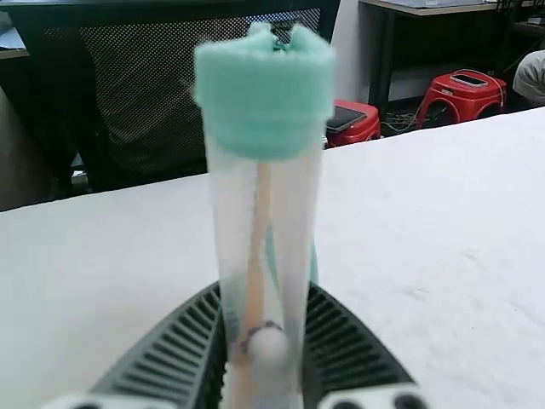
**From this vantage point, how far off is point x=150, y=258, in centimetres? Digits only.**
37.8

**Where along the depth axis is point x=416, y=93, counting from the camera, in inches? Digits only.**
86.5

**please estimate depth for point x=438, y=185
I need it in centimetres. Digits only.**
42.8

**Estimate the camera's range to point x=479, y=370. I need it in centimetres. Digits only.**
25.0

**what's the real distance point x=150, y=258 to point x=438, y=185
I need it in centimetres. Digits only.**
31.7

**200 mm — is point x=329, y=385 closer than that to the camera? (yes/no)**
yes

